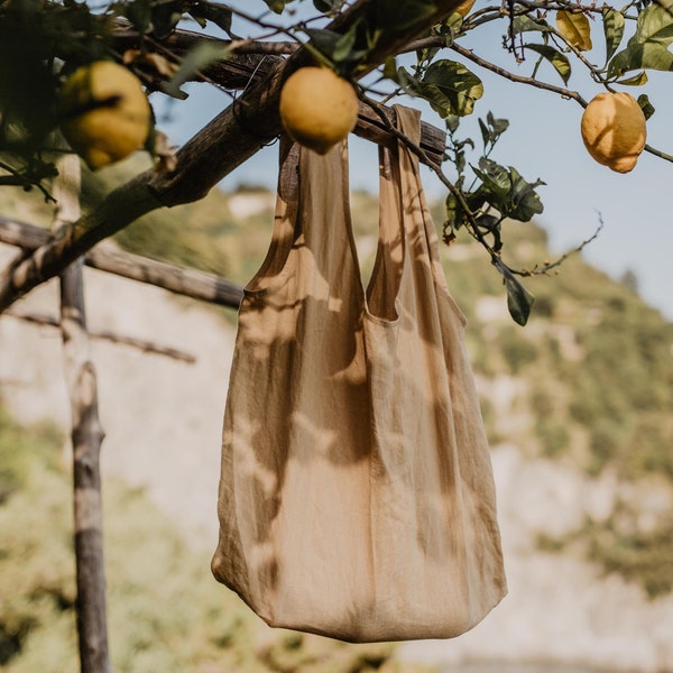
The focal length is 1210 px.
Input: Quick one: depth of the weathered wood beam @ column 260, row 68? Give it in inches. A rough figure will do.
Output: The camera is 51 in from the weathered wood beam @ column 260, row 68.
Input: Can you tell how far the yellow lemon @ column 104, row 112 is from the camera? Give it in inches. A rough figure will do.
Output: About 38 in.
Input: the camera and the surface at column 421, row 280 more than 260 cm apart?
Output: no
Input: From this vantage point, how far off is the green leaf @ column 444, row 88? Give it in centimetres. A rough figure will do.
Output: The depth is 131 cm.
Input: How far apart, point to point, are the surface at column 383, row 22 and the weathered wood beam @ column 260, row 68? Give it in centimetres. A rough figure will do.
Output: About 30 cm, straight-line.
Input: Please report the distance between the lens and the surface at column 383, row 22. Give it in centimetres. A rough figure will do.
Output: 102 cm.
